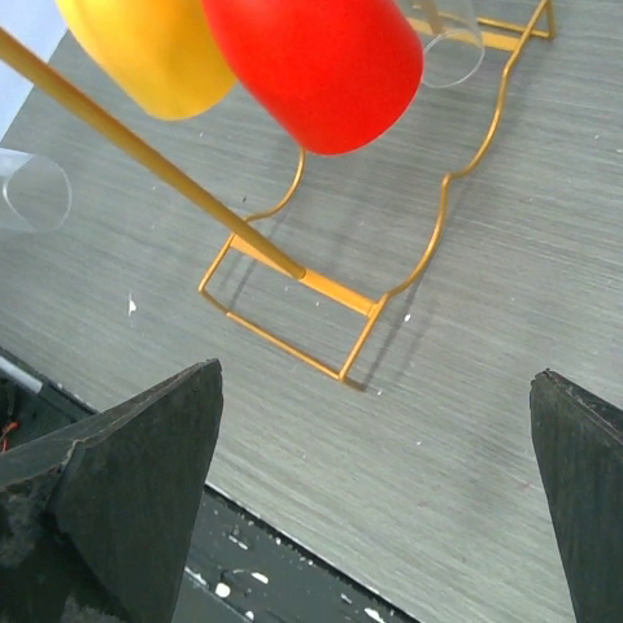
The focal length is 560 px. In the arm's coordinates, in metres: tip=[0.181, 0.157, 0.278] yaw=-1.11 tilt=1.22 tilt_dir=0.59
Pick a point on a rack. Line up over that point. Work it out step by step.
Rack: at (105, 123)
Spot straight below the gripper: (507, 452)
Error right in the picture: about -0.140 m
Error up in the picture: about 0.131 m
Picture right, in the arm's axes = (cos(yaw), sin(yaw)) = (cos(-1.11), sin(-1.11)) = (0.445, -0.896)
Picture up, in the arm's axes = (-sin(yaw), cos(yaw)) = (0.896, 0.445)
Move = error right * picture right + error up * picture up = -0.140 * (0.445, -0.896) + 0.131 * (0.896, 0.445) = (0.055, 0.184) m
Goal = tip + move = (0.181, 0.157) + (0.055, 0.184) = (0.236, 0.341) m
Distance to move = sqrt(0.055^2 + 0.184^2) = 0.192 m
Lined up before moving (within 0.02 m)? 0.192 >= 0.02, so no
